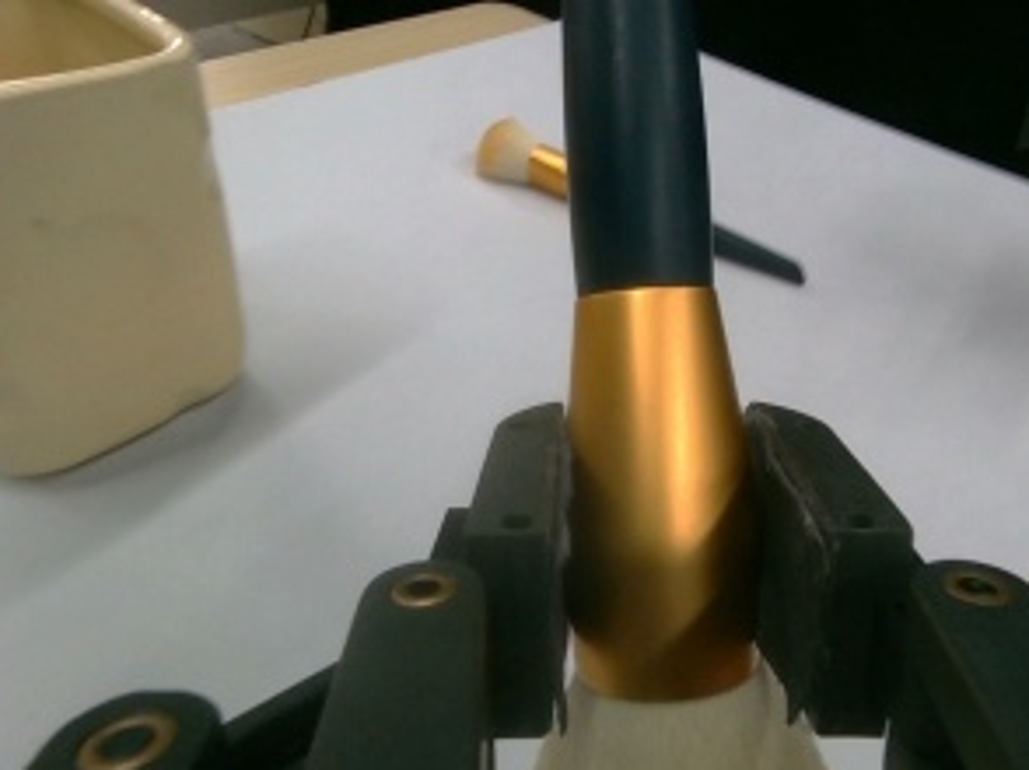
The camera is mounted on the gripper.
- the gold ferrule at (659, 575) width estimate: 2 centimetres
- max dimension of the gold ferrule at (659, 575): 4 centimetres
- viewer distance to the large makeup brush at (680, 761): 8 centimetres
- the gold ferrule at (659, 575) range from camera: 8 centimetres
